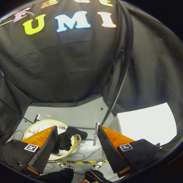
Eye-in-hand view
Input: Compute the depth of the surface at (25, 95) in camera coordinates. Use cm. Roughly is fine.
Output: around 86 centimetres
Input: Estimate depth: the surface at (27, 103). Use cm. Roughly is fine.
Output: around 93 centimetres
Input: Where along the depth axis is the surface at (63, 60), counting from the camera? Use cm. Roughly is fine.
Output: around 74 centimetres
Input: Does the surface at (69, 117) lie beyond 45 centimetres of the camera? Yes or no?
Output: yes
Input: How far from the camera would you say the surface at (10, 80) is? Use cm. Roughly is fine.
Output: around 63 centimetres
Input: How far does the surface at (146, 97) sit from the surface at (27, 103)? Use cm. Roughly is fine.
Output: around 153 centimetres
